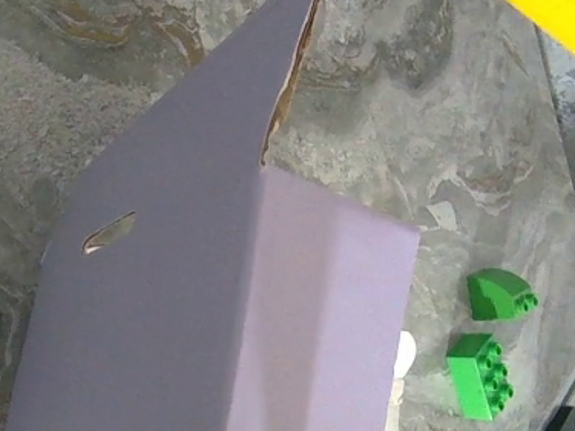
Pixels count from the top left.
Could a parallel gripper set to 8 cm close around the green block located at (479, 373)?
yes
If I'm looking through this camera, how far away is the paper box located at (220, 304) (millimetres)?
97
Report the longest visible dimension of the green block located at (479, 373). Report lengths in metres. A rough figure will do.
0.06
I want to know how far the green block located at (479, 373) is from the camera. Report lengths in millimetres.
382
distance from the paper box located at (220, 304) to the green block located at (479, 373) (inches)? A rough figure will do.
13
